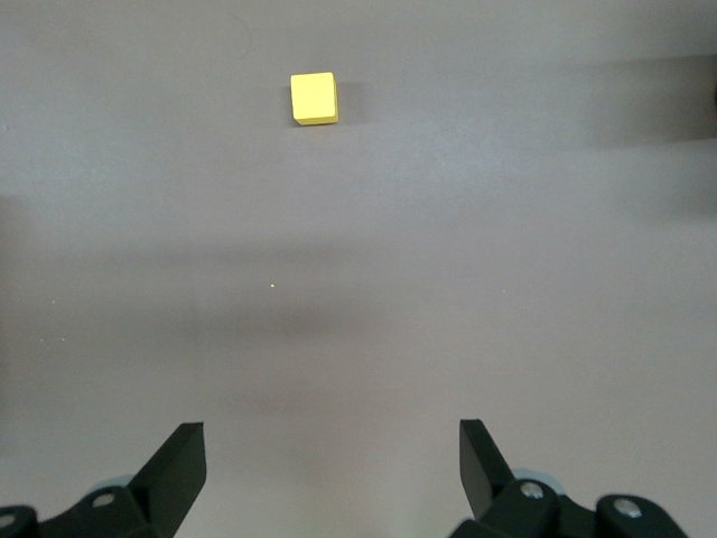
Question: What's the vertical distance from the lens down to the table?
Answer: 57.6 cm

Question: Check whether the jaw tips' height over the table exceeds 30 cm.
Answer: yep

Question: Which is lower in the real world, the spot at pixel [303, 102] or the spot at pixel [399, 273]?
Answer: the spot at pixel [399, 273]

